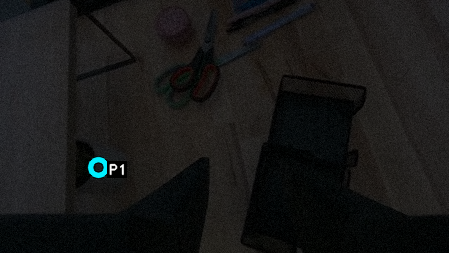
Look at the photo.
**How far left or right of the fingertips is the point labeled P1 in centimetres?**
18.5cm to the left

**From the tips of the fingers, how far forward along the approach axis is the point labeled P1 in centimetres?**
17.5cm

